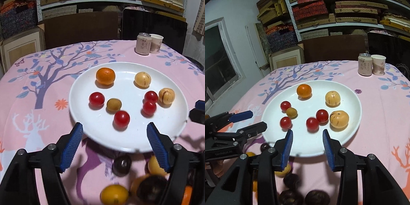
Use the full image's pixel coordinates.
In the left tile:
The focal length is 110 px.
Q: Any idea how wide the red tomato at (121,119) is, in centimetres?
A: 2.8 centimetres
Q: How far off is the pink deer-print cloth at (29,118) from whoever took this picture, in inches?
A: 7.9 inches
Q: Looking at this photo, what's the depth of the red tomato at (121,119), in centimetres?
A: 18.6 centimetres
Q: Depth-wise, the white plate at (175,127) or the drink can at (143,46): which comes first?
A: the white plate
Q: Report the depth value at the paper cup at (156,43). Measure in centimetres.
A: 45.2 centimetres
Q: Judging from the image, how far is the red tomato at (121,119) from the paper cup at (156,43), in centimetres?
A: 42.2 centimetres
